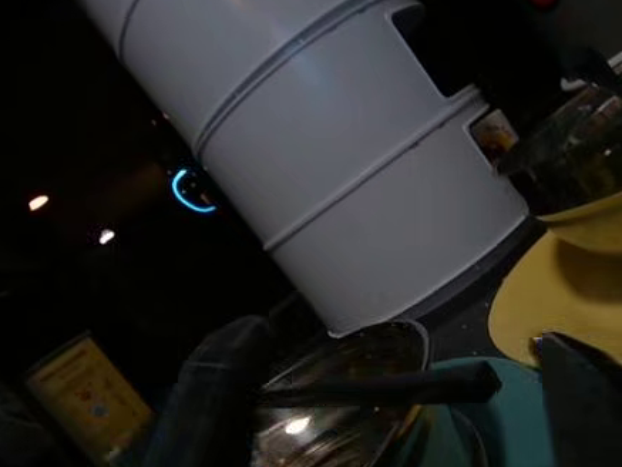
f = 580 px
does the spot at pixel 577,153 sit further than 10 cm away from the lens Yes
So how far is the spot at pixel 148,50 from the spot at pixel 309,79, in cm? Somewhere around 14.5 cm.
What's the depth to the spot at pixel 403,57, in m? 0.441 m.
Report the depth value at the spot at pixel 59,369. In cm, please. The camera is 52.2 cm from the spot at pixel 59,369.
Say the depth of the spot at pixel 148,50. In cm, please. I'd say 48.7 cm.
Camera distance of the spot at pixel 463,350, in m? About 0.326 m.
